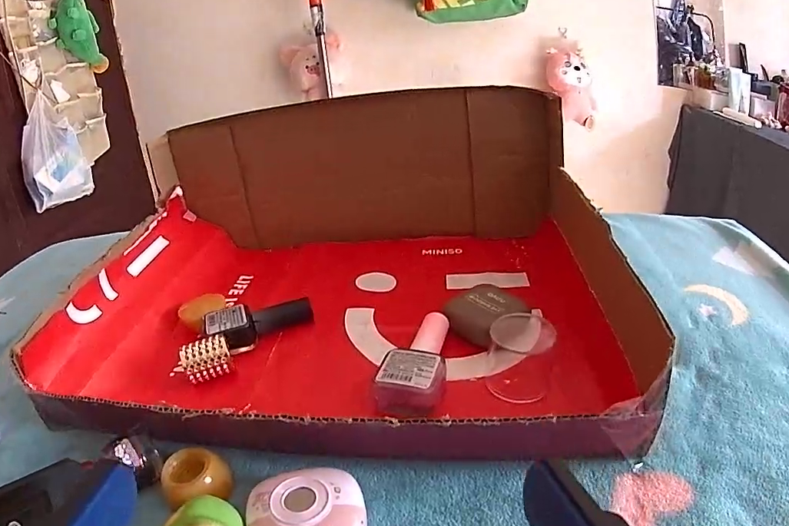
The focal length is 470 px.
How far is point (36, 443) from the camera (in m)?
0.264
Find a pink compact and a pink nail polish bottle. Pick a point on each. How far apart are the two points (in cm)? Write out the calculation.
Pink compact: pixel (303, 517), depth ≈ 17.6 cm
Pink nail polish bottle: pixel (409, 385), depth ≈ 23.2 cm
Gap across the image ≈ 6.9 cm
Depth gap = 23.2 − 17.6 = 5.6 cm
Straight-line distance = √(gap across the image² + depth gap²) = √(6.9² + 5.6²) = 8.9 cm
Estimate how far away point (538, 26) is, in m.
1.065
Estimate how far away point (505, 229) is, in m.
0.393
